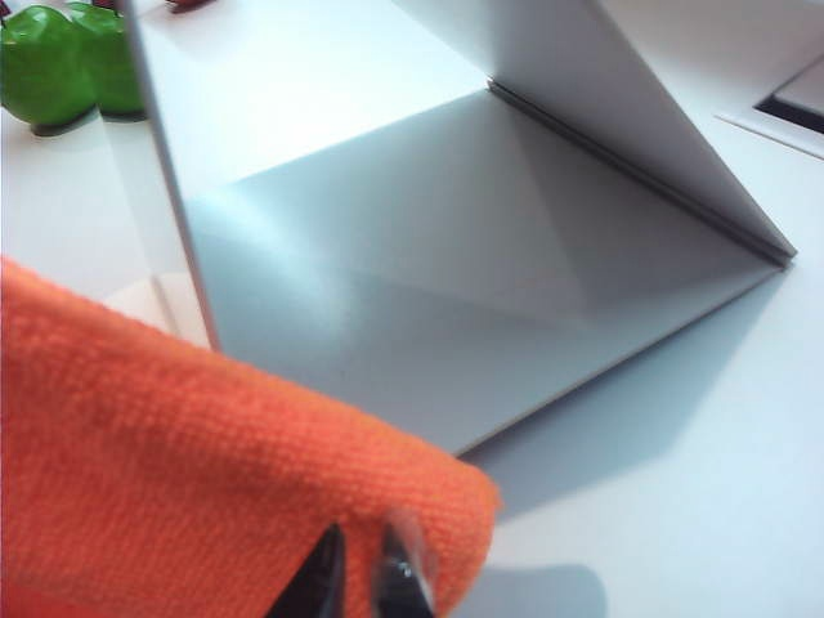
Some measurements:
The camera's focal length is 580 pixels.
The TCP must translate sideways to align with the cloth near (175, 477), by 3.1cm to the left.
